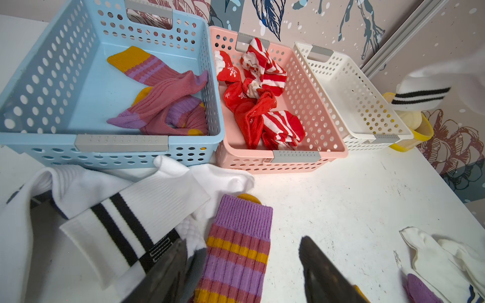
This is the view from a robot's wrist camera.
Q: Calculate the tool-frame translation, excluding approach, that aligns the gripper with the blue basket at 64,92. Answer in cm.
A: 24 cm left, then 5 cm up
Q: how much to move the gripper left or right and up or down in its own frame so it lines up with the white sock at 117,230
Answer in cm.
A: 13 cm left, then 7 cm down
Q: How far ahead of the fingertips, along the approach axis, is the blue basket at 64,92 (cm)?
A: Approximately 18 cm
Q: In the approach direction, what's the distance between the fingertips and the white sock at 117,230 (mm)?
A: Approximately 64 mm
